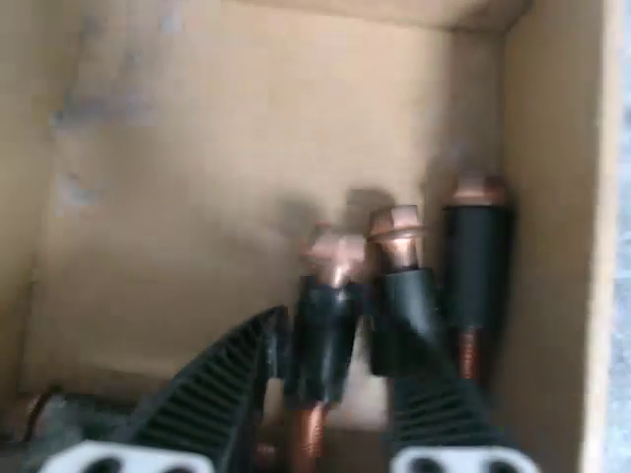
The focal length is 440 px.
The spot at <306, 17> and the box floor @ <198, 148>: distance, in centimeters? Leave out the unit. 5.9
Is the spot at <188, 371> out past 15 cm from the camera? Nope
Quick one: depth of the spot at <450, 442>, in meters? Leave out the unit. 0.080
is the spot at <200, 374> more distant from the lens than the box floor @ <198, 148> Nope
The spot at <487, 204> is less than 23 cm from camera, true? Yep
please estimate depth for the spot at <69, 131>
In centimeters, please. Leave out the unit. 14.2
